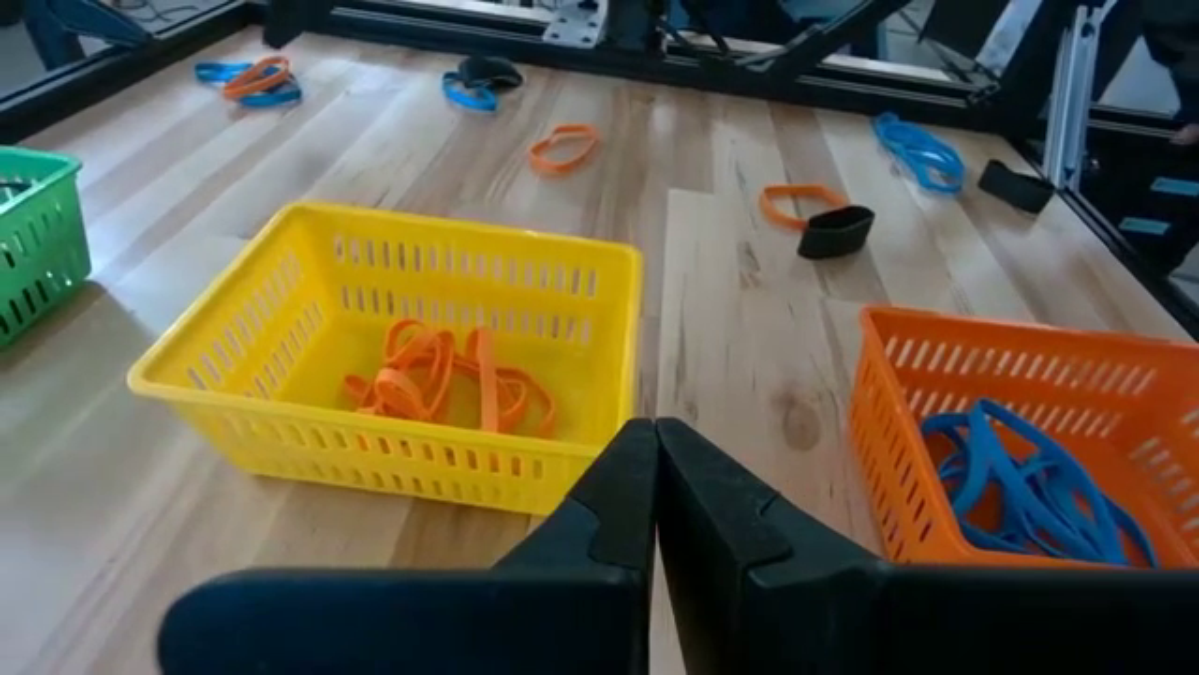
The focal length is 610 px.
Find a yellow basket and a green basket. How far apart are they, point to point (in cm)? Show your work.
Yellow basket: at (343, 270), depth: about 27.0 cm
Green basket: at (44, 242), depth: about 25.7 cm
Difference across the image: about 12.4 cm
Depth difference = 27.0 - 25.7 = 1.3 cm
Straight-line distance = sqrt(difference across the image^2 + depth difference^2) = sqrt(12.4^2 + 1.3^2) = 12.5 cm
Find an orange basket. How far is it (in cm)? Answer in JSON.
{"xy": [1100, 385], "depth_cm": 25.8}
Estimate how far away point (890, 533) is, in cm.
22.1
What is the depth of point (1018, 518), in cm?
21.9
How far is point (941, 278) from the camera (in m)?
0.372
